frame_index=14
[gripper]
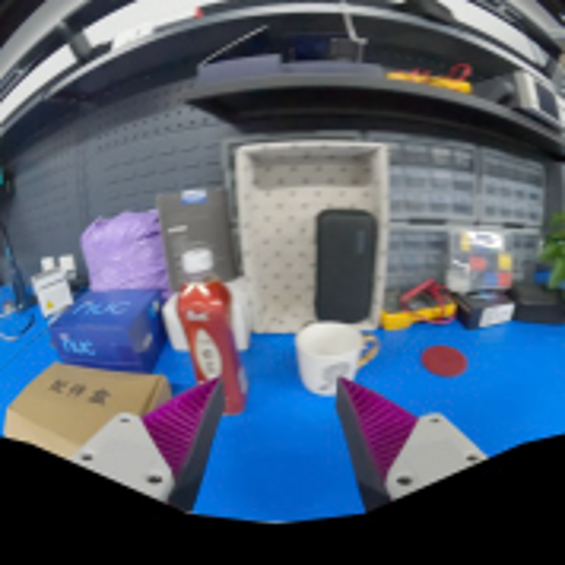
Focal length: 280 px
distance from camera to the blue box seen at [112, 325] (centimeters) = 37.7
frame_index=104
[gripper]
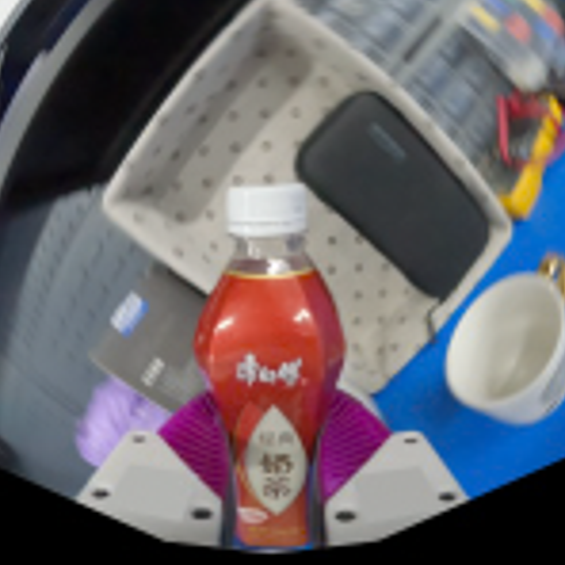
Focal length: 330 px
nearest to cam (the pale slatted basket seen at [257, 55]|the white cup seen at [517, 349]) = white cup
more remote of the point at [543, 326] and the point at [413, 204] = point at [413, 204]
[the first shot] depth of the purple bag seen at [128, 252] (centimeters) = 51.8
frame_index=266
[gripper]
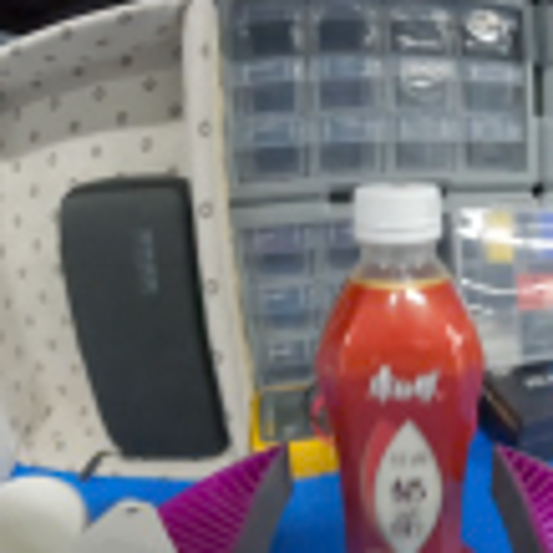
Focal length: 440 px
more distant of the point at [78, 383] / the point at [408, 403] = point at [78, 383]
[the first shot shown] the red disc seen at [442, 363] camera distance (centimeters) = 39.9
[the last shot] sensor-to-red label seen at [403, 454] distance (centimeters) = 14.3
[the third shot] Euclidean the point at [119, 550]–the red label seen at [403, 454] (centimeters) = 10.3
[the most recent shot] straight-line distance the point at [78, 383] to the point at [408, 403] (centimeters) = 37.0
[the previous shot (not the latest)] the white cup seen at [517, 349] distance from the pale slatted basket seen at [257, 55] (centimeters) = 36.7
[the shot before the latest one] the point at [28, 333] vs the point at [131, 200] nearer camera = point at [131, 200]
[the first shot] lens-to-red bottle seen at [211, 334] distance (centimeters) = 29.6
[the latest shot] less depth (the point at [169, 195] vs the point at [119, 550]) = point at [119, 550]
